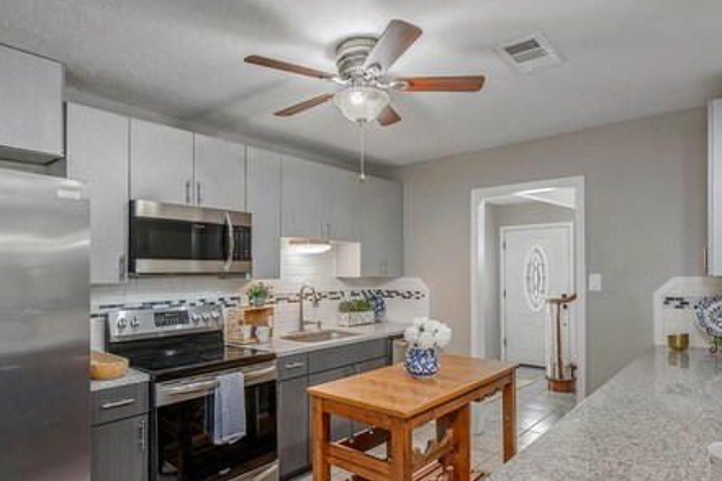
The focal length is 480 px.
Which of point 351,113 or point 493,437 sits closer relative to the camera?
point 351,113

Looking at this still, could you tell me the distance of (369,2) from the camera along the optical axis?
190 cm

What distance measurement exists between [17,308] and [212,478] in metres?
1.31

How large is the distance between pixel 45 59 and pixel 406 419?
7.50 ft

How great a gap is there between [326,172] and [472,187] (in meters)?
1.27

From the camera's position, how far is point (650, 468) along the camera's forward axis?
48.7 inches

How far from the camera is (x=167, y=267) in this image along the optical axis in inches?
108

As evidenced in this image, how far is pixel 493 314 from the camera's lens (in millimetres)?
6581

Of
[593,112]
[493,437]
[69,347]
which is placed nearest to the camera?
[69,347]

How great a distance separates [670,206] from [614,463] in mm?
2509

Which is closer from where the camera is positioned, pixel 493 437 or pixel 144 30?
pixel 144 30

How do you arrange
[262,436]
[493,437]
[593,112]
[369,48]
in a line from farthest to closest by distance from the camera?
[493,437]
[593,112]
[262,436]
[369,48]

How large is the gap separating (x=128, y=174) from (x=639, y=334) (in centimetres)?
338

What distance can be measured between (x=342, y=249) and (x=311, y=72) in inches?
98.2

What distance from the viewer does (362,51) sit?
2185 millimetres

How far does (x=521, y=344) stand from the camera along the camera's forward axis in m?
6.49

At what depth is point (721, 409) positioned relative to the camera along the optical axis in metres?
1.75

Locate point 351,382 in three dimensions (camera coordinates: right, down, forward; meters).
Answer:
(-0.05, 0.68, 2.26)

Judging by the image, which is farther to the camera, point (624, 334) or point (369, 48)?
point (624, 334)

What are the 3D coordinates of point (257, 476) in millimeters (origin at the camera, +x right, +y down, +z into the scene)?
(-587, 1345, 2646)

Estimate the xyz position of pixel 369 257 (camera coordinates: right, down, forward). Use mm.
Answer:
(67, 160, 4256)

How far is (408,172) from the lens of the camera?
468 centimetres

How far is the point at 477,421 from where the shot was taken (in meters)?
3.87
